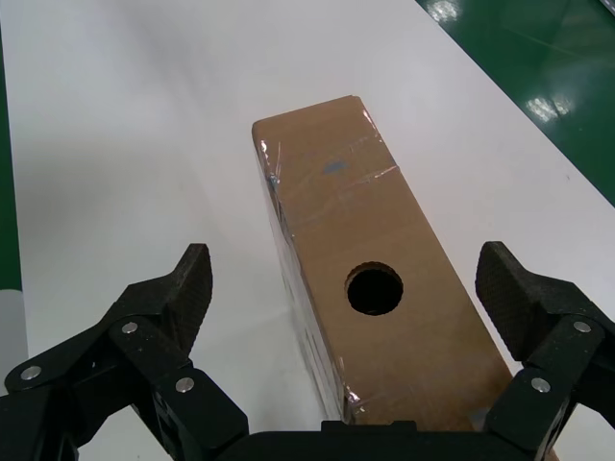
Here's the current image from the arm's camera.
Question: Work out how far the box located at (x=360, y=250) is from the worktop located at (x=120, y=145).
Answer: 17.9 inches.

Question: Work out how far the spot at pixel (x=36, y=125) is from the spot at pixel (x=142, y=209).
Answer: 8.3 inches.

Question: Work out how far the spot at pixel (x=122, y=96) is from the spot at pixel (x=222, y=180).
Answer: 8.0 inches.

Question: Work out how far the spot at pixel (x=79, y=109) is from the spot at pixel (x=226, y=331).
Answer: 14.4 inches.

